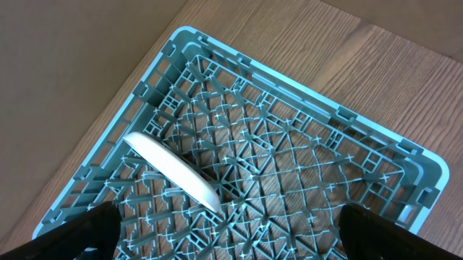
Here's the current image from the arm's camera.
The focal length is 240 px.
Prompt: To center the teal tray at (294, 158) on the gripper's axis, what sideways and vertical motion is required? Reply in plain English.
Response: Move 119 mm to the right and 159 mm down.

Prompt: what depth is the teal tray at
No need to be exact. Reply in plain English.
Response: 436 mm or so.

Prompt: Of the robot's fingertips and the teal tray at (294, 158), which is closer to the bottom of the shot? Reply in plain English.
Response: The robot's fingertips are nearer the bottom of the shot than the teal tray at (294, 158).

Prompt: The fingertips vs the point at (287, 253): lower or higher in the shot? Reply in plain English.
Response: In the shot, the fingertips appear higher than the point at (287, 253).

